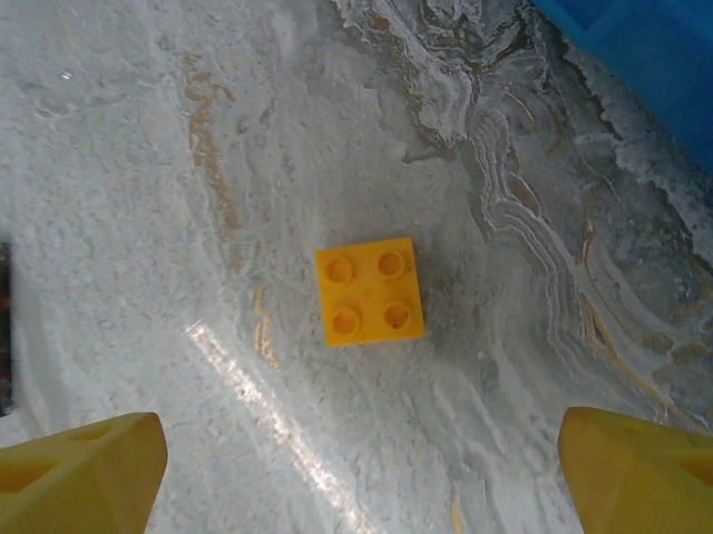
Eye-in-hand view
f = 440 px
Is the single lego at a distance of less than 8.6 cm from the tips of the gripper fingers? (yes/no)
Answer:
Yes.
